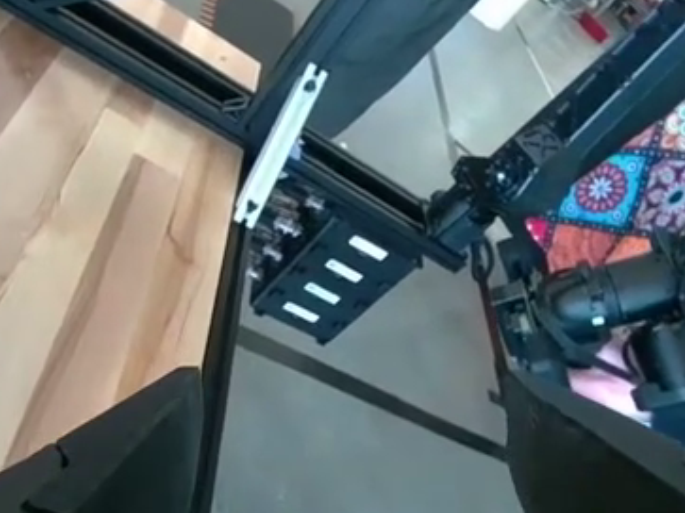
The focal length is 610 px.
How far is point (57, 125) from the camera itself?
1.526 feet

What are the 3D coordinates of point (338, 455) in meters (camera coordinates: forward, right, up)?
(1.587, -0.012, -0.526)

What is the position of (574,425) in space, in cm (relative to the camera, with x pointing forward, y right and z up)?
(8.3, 3.1, -2.3)

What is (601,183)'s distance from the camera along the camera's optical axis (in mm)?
2838

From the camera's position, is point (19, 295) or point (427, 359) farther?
point (427, 359)

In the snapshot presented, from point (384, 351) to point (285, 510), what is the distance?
72.9 centimetres

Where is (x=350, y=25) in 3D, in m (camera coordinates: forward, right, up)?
(0.523, 0.005, 0.192)

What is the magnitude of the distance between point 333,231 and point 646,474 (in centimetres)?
59.6

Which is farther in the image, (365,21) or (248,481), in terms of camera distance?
(248,481)

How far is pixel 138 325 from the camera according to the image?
0.40 meters

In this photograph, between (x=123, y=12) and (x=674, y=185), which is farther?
(x=674, y=185)

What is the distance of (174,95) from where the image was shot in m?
0.57

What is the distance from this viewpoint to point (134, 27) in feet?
1.91

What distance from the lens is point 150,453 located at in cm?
7.5

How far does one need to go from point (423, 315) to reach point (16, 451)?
6.733ft

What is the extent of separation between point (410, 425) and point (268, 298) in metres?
1.25

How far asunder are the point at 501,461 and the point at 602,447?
2.11 metres

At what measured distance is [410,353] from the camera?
2084 mm

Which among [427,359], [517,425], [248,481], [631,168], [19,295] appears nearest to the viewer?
[517,425]

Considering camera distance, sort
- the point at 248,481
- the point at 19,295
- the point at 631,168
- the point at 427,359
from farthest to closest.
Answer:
1. the point at 631,168
2. the point at 427,359
3. the point at 248,481
4. the point at 19,295

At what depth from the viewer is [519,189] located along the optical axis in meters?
0.62

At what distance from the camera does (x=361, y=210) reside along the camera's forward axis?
650mm

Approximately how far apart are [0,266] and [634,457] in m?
0.38
